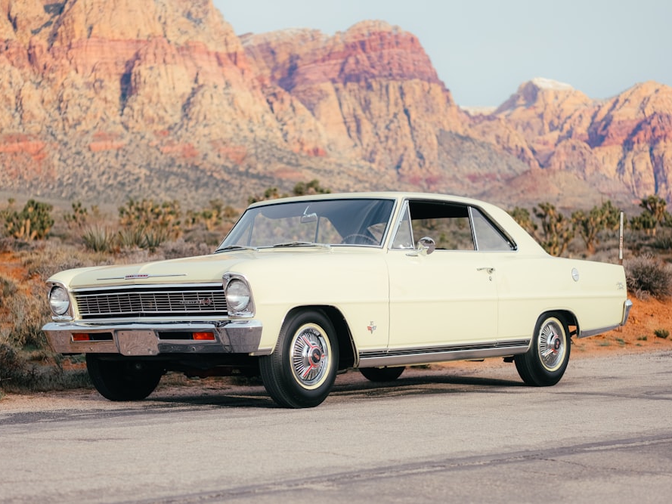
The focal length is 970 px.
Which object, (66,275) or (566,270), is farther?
(566,270)

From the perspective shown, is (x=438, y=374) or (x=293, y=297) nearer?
(x=293, y=297)

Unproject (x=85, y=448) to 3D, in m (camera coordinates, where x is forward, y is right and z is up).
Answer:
(5.77, -1.50, -1.18)

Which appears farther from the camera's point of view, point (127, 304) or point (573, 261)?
point (573, 261)

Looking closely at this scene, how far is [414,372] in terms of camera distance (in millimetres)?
11979

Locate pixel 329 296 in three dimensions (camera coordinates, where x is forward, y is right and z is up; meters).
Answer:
(7.64, -0.05, -0.35)

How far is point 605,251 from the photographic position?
3341cm

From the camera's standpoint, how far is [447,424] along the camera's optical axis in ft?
22.3

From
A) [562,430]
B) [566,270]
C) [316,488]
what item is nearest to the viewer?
[316,488]

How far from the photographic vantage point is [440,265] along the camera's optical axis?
8681 millimetres

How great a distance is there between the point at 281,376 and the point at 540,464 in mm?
2552

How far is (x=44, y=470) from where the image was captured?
5065 mm

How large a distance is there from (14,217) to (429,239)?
32885mm

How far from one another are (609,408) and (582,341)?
854 centimetres

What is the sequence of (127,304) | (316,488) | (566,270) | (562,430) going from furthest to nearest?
1. (566,270)
2. (127,304)
3. (562,430)
4. (316,488)

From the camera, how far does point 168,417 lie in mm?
7292

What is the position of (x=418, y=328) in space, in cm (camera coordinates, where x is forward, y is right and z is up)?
(833, 71, -66)

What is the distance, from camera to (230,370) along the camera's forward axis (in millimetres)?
7795

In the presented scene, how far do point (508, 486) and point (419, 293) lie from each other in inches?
144

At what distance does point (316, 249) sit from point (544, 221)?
45.3 metres

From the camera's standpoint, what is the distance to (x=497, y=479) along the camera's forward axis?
494 centimetres

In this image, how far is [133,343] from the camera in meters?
7.61

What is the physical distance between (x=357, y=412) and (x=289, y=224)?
2168 millimetres
